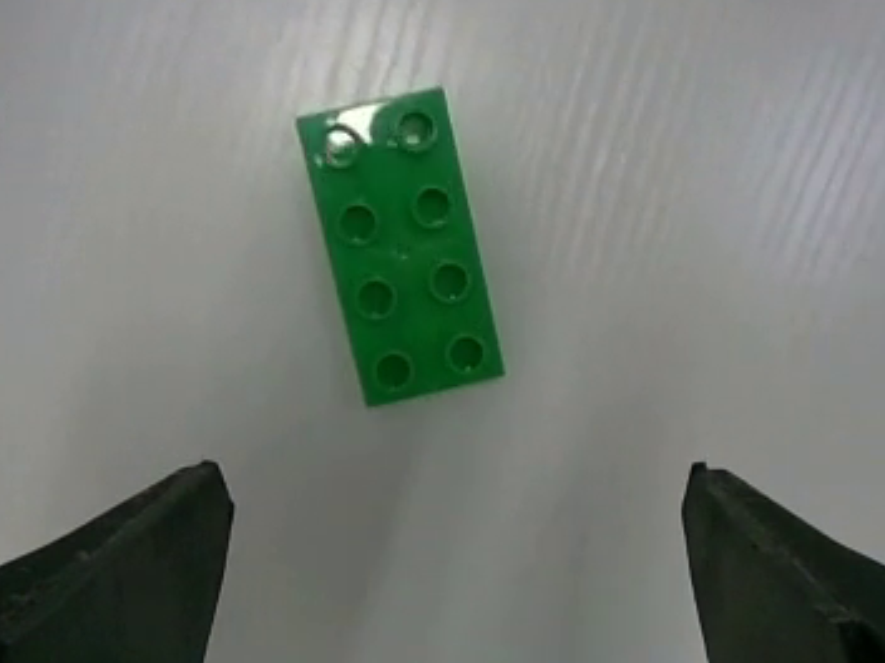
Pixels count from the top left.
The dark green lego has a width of 3.2 cm.
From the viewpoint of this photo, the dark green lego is 20.8 cm away.
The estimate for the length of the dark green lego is 6.3 cm.
